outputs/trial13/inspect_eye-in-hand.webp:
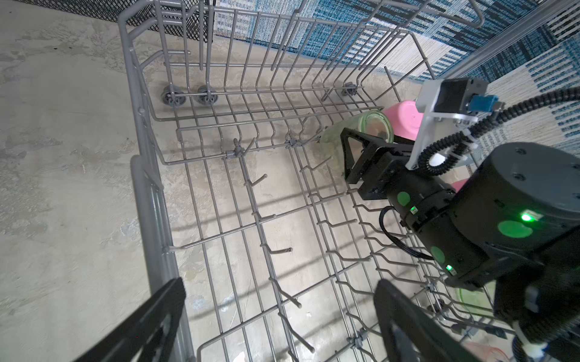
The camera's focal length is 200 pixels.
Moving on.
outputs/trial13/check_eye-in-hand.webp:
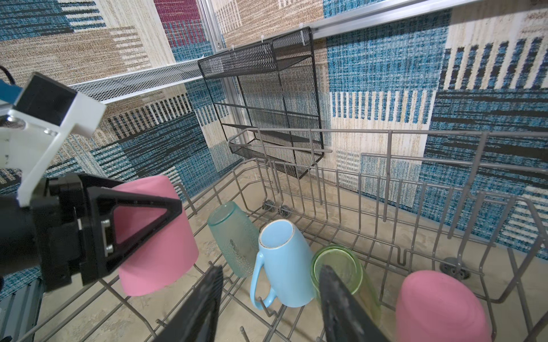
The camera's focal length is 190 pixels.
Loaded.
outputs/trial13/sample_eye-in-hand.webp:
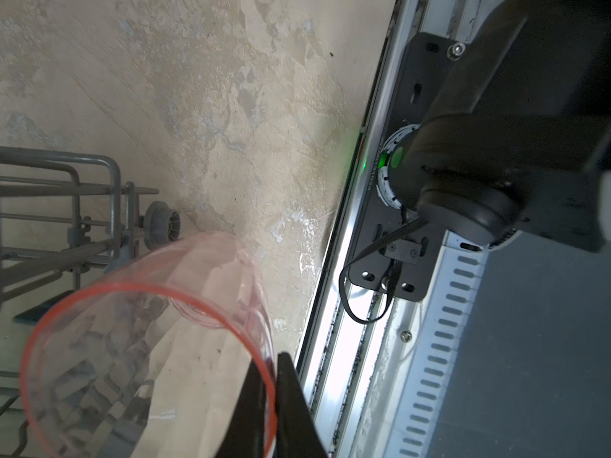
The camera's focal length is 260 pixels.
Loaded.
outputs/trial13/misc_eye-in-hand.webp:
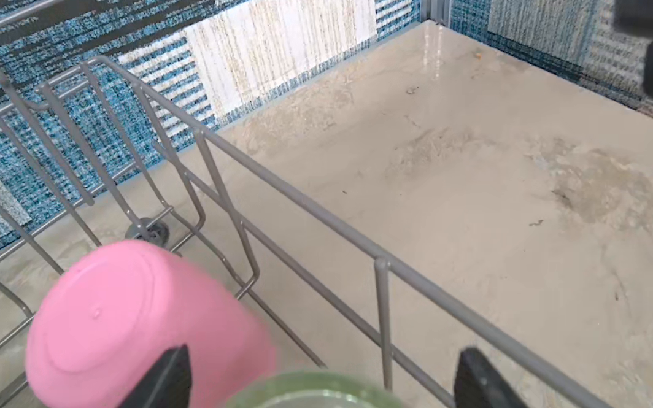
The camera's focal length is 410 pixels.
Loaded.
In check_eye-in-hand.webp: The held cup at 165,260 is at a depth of 20 cm.
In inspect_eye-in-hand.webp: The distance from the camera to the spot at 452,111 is 20 cm.
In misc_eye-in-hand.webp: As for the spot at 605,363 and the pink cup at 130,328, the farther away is the spot at 605,363.
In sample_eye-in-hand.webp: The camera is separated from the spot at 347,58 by 22 cm.
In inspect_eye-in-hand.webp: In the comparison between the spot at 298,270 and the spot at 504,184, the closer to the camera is the spot at 504,184.
